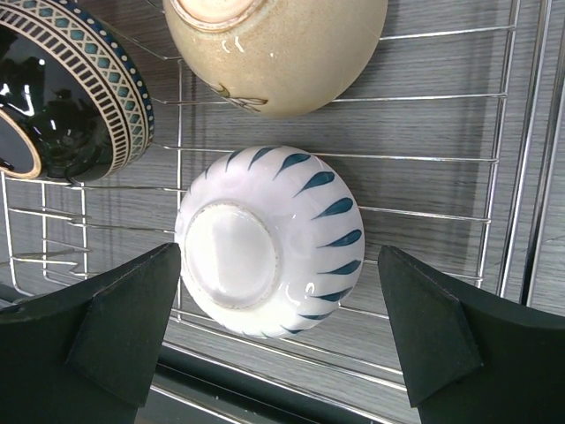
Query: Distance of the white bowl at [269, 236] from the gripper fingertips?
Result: 1.2 cm
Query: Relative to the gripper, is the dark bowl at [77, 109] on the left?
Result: Yes
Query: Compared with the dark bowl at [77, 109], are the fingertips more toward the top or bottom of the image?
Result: Bottom
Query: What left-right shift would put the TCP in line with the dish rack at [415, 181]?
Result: Right: 8.0 cm
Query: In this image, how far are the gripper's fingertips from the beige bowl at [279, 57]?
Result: 8.6 cm
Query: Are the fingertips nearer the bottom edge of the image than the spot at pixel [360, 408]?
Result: No
